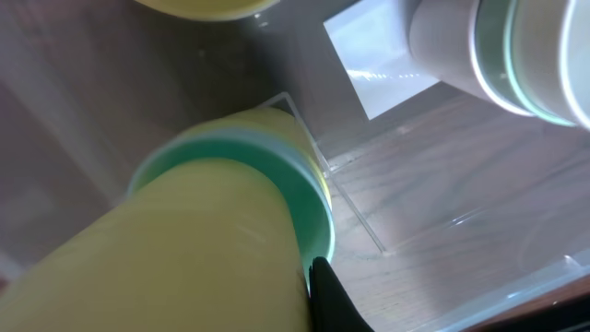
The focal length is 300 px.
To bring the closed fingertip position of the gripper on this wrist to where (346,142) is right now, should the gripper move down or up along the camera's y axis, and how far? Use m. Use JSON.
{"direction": "up", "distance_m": 0.052}

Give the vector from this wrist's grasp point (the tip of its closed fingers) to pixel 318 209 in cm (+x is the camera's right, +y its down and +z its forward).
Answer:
(1.0, -1.6, 3.0)

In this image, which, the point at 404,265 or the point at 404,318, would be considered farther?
the point at 404,318

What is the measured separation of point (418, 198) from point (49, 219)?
28.7 cm

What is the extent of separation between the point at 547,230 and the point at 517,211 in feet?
0.132

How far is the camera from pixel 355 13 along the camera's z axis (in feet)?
0.618

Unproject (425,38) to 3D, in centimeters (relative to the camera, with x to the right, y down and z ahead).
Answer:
(7.2, -7.2, 16.7)

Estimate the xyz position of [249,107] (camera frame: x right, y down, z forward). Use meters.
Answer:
(-0.033, -0.041, 0.206)

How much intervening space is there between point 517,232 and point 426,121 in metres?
0.146

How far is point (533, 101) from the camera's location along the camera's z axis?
0.100 meters

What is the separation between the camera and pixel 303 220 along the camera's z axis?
0.413ft

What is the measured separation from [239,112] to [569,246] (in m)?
0.323

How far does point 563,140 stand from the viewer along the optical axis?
236 millimetres

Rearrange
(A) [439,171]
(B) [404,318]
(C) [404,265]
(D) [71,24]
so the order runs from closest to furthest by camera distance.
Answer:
(D) [71,24] → (A) [439,171] → (C) [404,265] → (B) [404,318]

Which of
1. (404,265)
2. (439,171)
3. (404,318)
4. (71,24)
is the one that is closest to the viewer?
(71,24)

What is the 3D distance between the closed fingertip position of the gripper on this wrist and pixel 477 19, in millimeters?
112

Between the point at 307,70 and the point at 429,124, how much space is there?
0.325 feet

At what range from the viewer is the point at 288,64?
19.7cm

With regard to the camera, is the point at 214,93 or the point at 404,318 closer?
the point at 214,93

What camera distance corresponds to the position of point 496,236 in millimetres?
266

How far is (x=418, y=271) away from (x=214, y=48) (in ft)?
0.824

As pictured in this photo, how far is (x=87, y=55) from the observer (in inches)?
7.30

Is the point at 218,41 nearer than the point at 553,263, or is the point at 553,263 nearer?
the point at 218,41

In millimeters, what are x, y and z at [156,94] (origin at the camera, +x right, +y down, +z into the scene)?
(-94, -48, 197)

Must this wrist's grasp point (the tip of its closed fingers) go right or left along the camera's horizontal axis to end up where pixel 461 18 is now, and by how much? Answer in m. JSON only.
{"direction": "right", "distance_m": 0.068}

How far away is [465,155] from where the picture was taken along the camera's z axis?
0.765 feet

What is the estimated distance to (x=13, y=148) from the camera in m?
0.202
